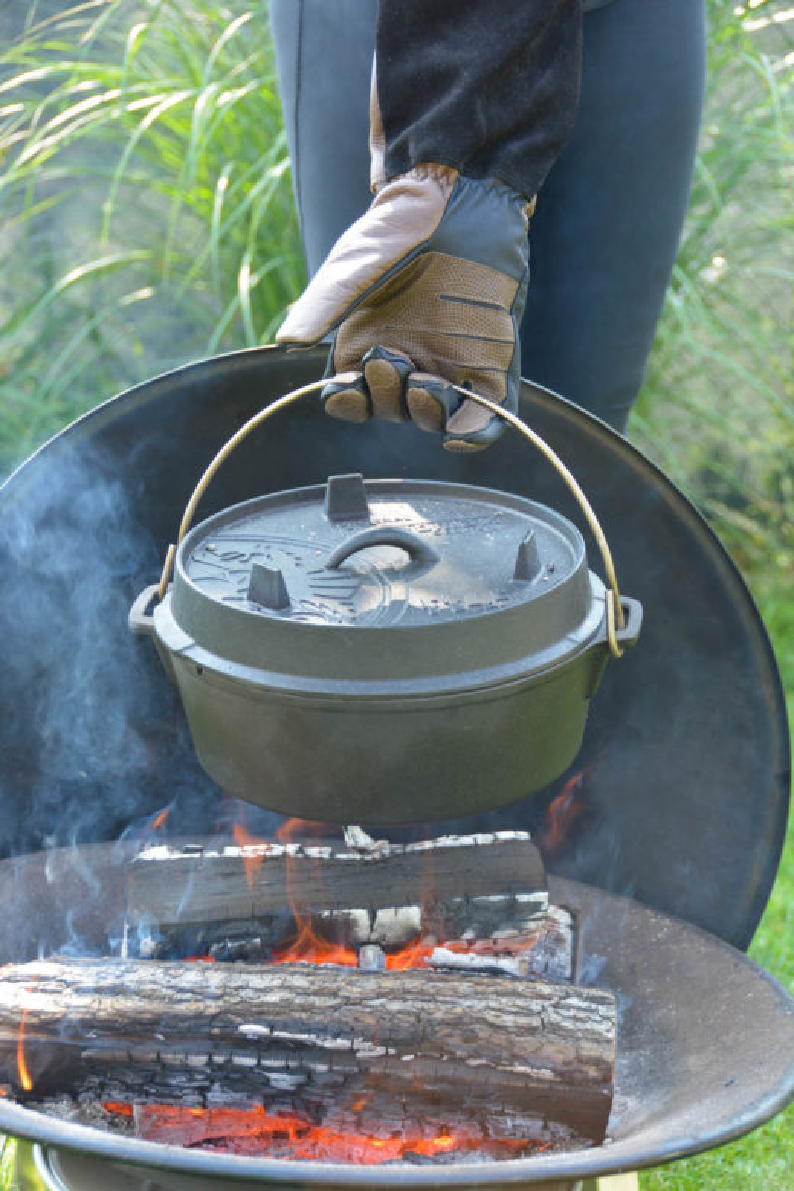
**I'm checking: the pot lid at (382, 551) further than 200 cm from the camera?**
no

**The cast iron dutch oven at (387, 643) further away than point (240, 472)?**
no

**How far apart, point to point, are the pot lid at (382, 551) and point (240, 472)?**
roughly 25.2 cm

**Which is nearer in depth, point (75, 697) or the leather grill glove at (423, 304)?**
Closer: the leather grill glove at (423, 304)

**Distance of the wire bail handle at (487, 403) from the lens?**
I'd estimate 103.8 cm.

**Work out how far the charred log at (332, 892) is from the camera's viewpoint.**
Around 119.7 cm.

